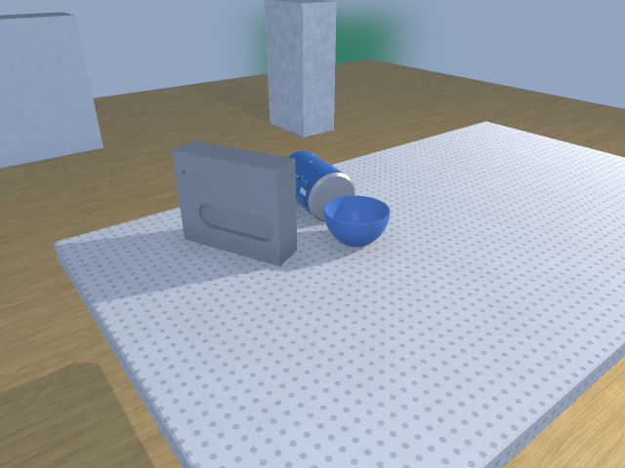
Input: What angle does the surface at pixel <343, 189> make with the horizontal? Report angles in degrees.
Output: 90
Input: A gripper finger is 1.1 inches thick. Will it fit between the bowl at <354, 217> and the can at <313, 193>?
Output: nope
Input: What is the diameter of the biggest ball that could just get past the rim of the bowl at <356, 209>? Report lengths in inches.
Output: 3.2
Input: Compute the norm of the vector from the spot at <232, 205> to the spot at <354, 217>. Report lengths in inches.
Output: 7.0
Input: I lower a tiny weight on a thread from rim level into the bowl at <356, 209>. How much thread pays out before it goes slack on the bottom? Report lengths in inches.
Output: 1.6
